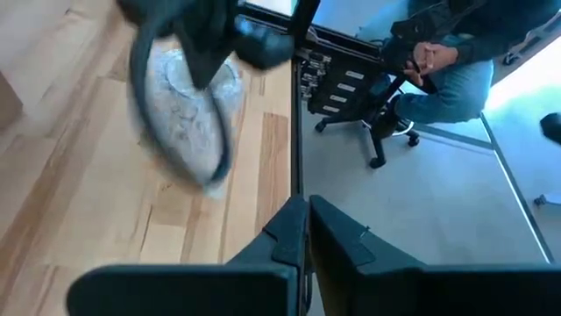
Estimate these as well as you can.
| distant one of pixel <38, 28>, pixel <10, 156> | pixel <38, 28> |
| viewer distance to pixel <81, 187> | 34 centimetres |
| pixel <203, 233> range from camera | 36 centimetres |
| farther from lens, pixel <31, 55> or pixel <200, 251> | pixel <31, 55> |
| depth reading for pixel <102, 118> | 40 centimetres |
